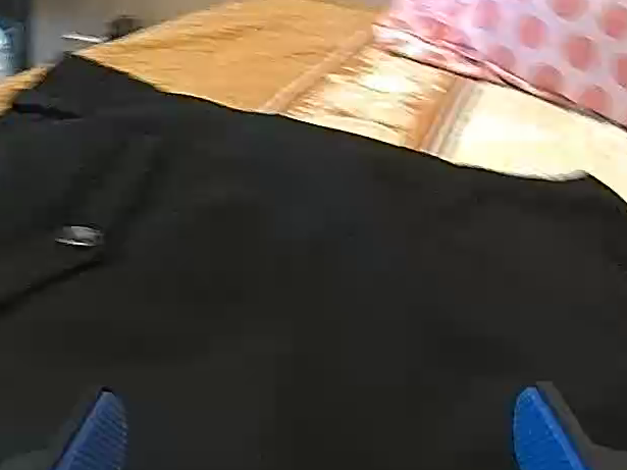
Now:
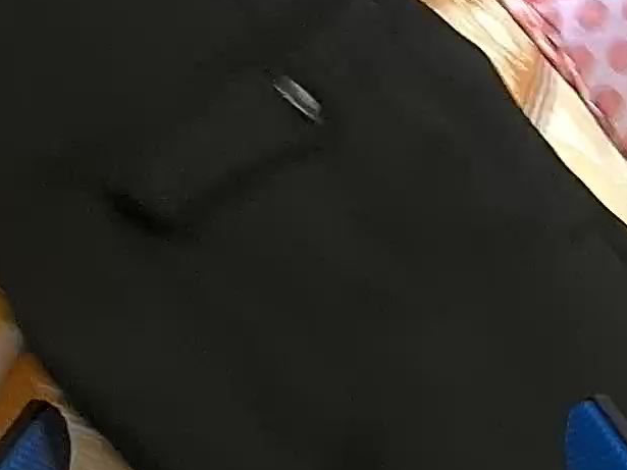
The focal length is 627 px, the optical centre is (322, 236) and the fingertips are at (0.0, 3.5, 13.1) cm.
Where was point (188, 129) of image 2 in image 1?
out of view
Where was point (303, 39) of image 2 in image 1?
[88, 194]
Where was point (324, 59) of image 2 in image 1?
[107, 199]
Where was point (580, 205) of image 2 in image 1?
[455, 186]
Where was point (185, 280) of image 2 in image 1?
out of view
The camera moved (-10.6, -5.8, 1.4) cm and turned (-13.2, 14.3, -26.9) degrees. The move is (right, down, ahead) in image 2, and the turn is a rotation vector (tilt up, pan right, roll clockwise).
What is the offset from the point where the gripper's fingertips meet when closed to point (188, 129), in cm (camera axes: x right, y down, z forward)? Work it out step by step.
In image 1: out of view, so can't triangulate
Depth ≈ 12.2 cm
Right of the camera = (x - centre x) · depth / focal length = (188 - 322) · 12.2 / 627 = -2.6 cm
Down from the camera = (y - centre y) · depth / focal length = (129 - 236) · 12.2 / 627 = -2.1 cm
Offset = (right, down, depth) - fingertips = (-2.6, -2.1, 12.2) - (0.0, 3.5, 13.1) = (-2.6, -5.6, -0.9) cm
Between the fingers? no
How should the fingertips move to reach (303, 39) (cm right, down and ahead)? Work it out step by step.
In image 1: (88, 194)
Lens distortion: small
With the camera's turn undone = (88, 194) rotated by (13.2, -14.3, 26.9) degrees = (-38, -135)
Shift in x = -38 - 303 = -341 px
Pixels from centre = -38 - 322 = -360 px
Depth = (focal length · move right - pixels from centre · move ahead) / shift = (627 · (-10.6) - (-360) · 1.4) / (-341) = (-6646.2 - (-504)) / (-341) = -6142.2 / (-341) = 18.0 cm
Right of the camera ≈ -0.6 cm
Down from the camera ≈ -5.9 cm
Offset = (right, down, depth) - fingertips = (-0.6, -5.9, 18.0) - (0.0, 3.5, 13.1) = (-0.6, -9.4, 4.9) cm
Between the fingers? no
